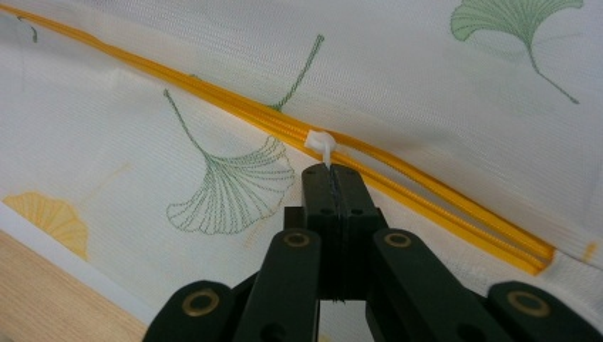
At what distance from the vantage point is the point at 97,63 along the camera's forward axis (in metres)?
0.162

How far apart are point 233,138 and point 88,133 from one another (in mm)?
78

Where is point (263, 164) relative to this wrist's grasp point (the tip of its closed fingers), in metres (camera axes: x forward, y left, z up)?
(0.023, 0.025, 0.011)

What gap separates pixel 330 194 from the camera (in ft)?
0.295

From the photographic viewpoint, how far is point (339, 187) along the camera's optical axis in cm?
9.3

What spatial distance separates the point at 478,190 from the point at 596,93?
69 mm

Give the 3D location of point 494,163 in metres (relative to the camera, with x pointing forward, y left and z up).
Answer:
(0.109, -0.069, 0.003)

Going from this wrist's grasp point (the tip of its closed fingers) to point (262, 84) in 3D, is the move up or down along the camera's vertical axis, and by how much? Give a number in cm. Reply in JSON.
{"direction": "up", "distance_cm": 4.9}

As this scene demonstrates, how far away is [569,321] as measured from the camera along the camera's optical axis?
0.051 metres

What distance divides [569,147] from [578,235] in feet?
0.143

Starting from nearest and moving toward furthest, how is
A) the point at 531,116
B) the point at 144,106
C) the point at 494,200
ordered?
the point at 494,200
the point at 531,116
the point at 144,106

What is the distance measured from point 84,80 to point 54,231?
3.09 inches

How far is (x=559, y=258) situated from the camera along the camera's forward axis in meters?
0.098

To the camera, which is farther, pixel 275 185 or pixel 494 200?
pixel 275 185

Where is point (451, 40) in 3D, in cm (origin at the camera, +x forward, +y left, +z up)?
(13.7, -6.7, 5.8)

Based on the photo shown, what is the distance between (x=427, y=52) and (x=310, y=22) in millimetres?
55

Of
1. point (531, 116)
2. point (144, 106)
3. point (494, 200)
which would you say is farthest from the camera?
point (144, 106)

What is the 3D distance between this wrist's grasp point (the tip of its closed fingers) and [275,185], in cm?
2.8

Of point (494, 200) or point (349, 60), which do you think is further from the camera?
point (349, 60)

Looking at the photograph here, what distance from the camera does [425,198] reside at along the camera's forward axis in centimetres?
11.0

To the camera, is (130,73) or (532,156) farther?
(130,73)

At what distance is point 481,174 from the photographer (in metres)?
0.105

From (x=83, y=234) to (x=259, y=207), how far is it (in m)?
0.087

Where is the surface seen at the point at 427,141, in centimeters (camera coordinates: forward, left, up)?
(11.1, -4.6, 1.1)

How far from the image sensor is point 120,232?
14.3 cm

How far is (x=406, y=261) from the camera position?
0.064 meters

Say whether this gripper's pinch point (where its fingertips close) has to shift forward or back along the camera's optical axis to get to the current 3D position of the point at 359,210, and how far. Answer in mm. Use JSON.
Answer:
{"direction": "back", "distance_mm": 31}
